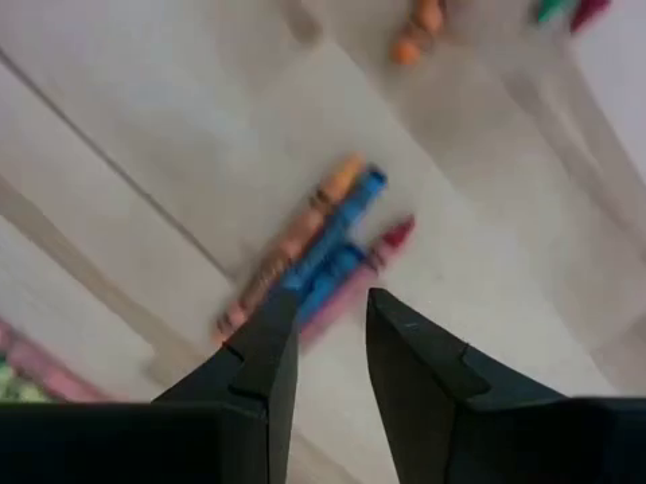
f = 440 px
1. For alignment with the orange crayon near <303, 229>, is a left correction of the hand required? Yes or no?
yes
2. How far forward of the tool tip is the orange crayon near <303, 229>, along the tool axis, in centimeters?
5.9 cm
